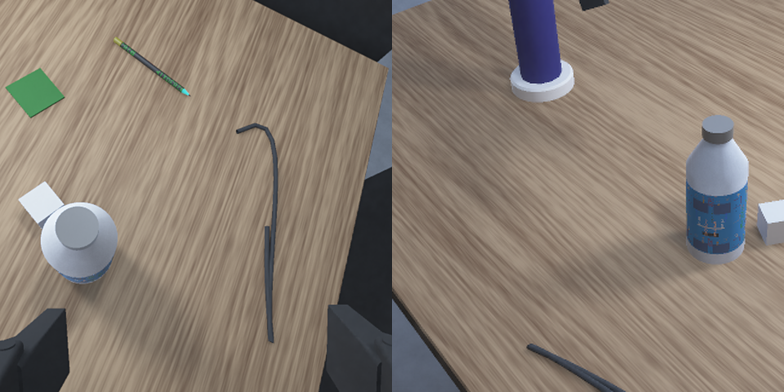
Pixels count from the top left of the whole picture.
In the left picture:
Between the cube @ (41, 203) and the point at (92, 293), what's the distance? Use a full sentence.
Measured in 3D, the distance from the cube @ (41, 203) to the point at (92, 293) is 11.0 centimetres.

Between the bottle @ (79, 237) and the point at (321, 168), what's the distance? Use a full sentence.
Measured in 3D, the distance from the bottle @ (79, 237) to the point at (321, 168) is 36.8 centimetres.

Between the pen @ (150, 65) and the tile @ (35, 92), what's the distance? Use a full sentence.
Measured in 3D, the distance from the pen @ (150, 65) to the tile @ (35, 92) is 14.9 centimetres.

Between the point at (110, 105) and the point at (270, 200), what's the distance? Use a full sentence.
Measured in 3D, the distance from the point at (110, 105) to the point at (270, 200) is 23.6 centimetres.

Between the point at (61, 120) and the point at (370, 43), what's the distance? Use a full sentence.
Measured in 3D, the distance from the point at (61, 120) to the point at (370, 43) is 52.9 centimetres.

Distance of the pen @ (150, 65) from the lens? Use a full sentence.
The camera's distance to the pen @ (150, 65) comes out to 48.7 centimetres.

